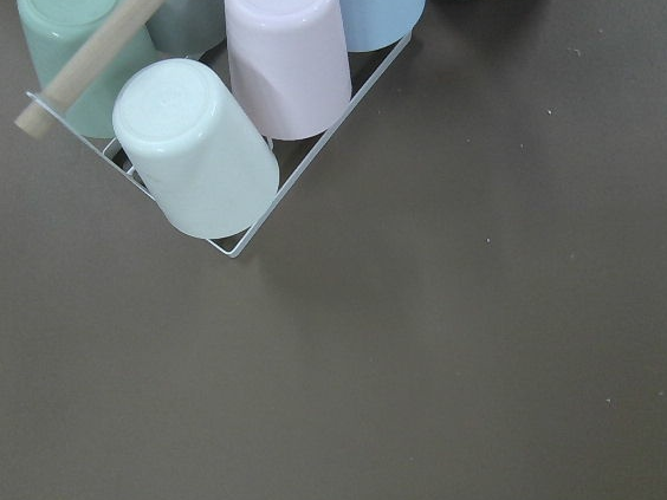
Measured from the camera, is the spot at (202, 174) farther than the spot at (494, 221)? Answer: No.
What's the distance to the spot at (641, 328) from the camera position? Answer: 39 cm.
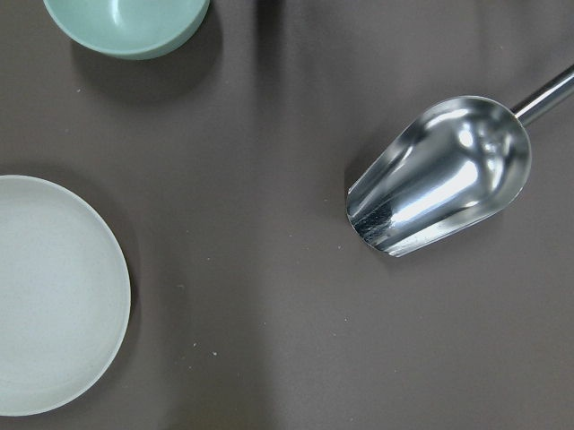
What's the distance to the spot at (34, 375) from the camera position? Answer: 36 cm.
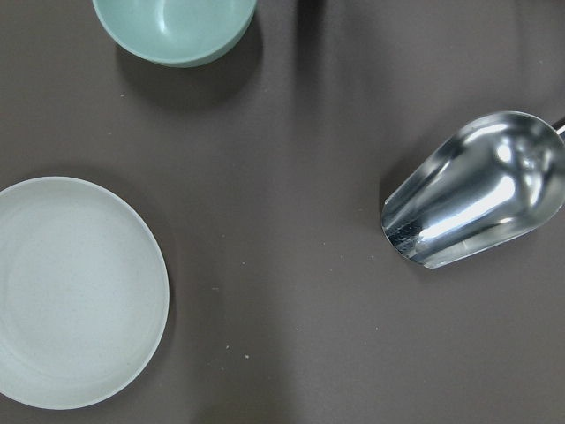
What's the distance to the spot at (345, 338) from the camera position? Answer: 36 cm.
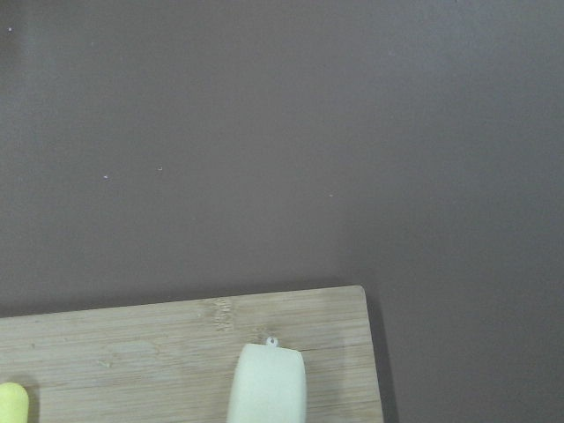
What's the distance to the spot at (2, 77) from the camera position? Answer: 28 cm.
